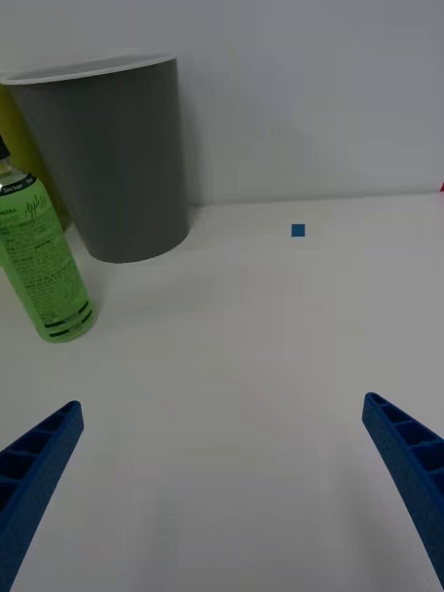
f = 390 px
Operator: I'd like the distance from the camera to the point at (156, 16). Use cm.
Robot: 49.8 cm, roughly.
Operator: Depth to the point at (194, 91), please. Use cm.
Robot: The depth is 55.0 cm.
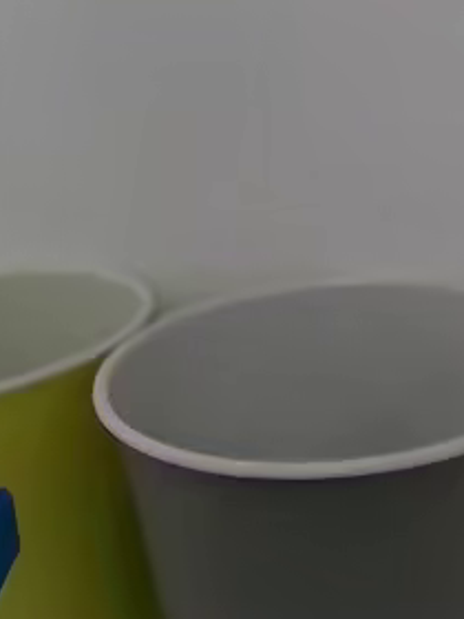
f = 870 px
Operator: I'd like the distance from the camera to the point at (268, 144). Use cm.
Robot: 47.3 cm, roughly.
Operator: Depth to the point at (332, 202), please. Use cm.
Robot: The depth is 46.9 cm.
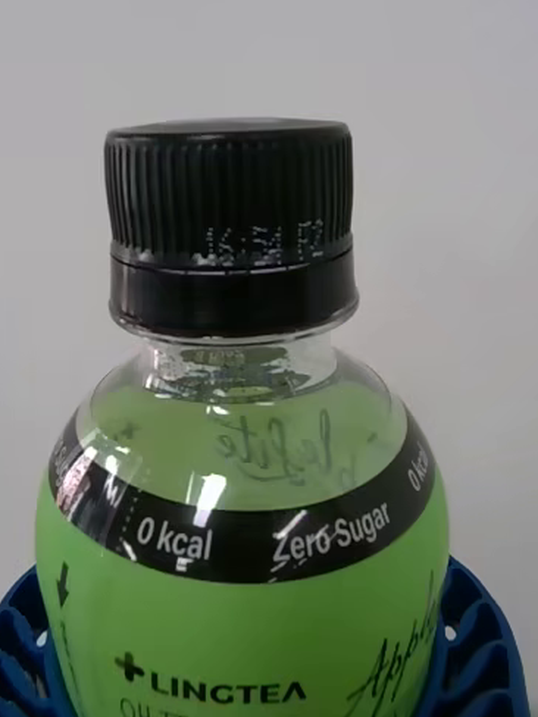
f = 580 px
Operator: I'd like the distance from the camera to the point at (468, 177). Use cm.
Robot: 21.8 cm, roughly.
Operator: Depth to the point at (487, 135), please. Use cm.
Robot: The depth is 21.1 cm.
